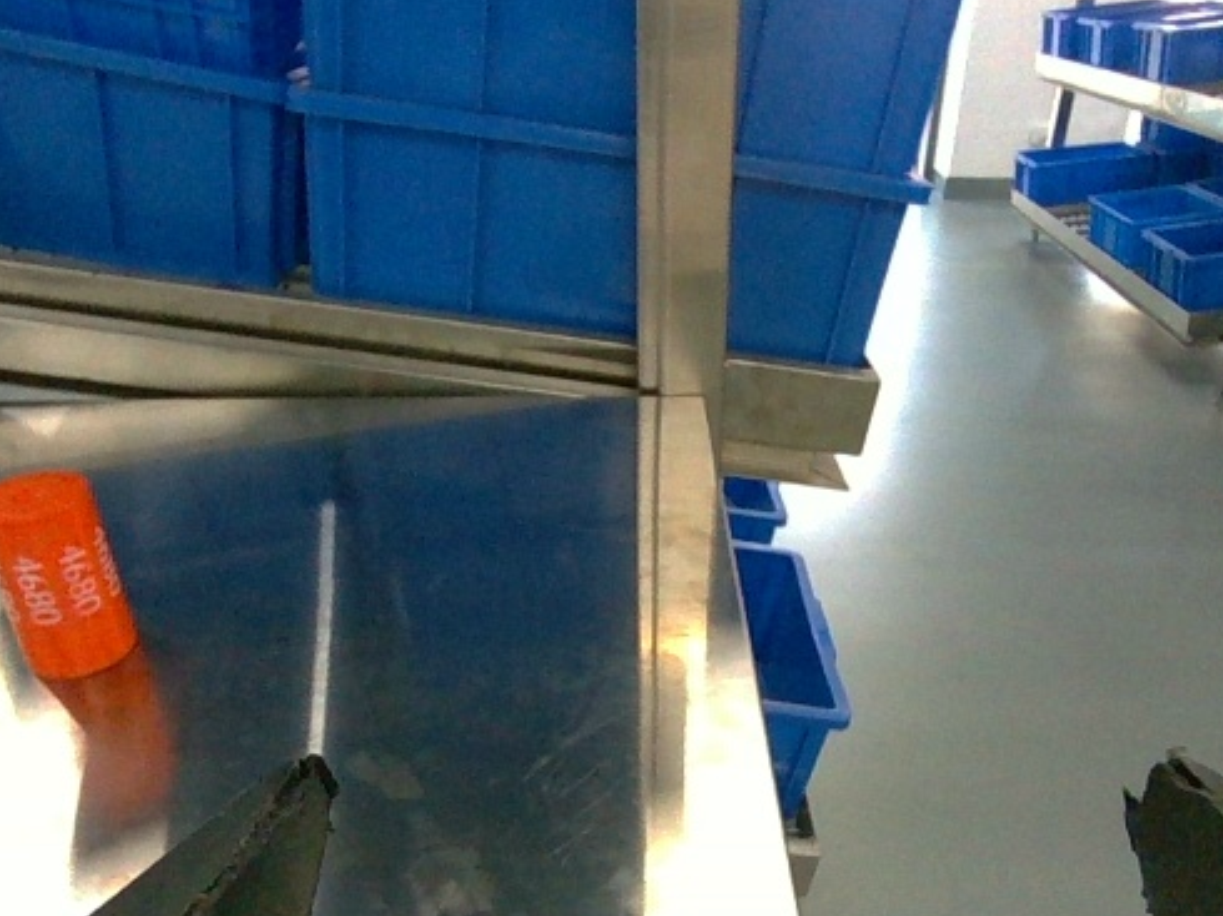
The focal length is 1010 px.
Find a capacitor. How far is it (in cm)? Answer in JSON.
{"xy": [51, 577], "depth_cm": 42.9}
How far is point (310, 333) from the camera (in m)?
0.78
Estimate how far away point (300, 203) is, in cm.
84.8
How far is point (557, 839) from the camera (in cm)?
37.4
